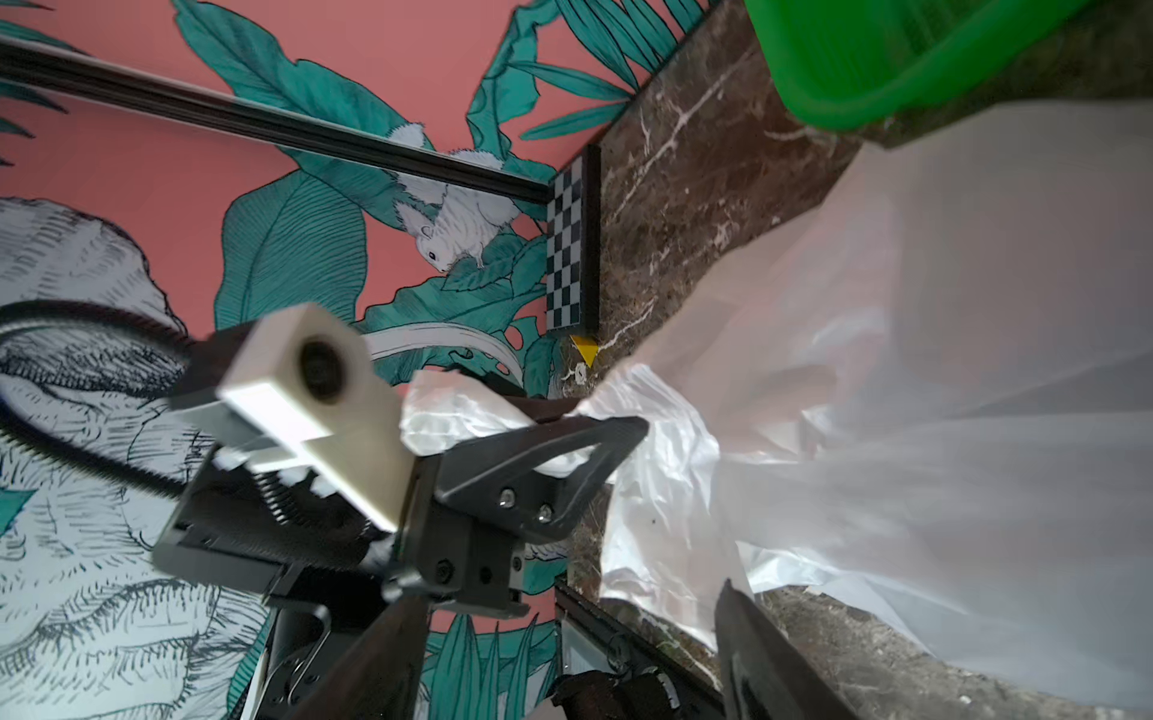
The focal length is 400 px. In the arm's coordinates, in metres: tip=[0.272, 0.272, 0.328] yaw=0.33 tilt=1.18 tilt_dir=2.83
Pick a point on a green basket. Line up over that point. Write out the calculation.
Green basket: at (862, 58)
Going straight down, the gripper lands at: (1045, 497)
Gap right in the picture ≈ -0.054 m
Gap up in the picture ≈ 0.290 m
Picture right, in the arm's axes = (cos(yaw), sin(yaw)) = (cos(0.33), sin(0.33)) = (0.946, 0.324)
Picture up, in the arm's axes = (-sin(yaw), cos(yaw)) = (-0.324, 0.946)
Move = gap right * picture right + gap up * picture up = -0.054 * (0.946, 0.324) + 0.290 * (-0.324, 0.946) = (-0.145, 0.257) m
New position = tip + move = (0.272, 0.272) + (-0.145, 0.257) = (0.127, 0.529) m
Length of the move = sqrt((-0.145)^2 + 0.257^2) = 0.295 m
Lined up already (within 0.02 m)? 0.295 >= 0.02, so no
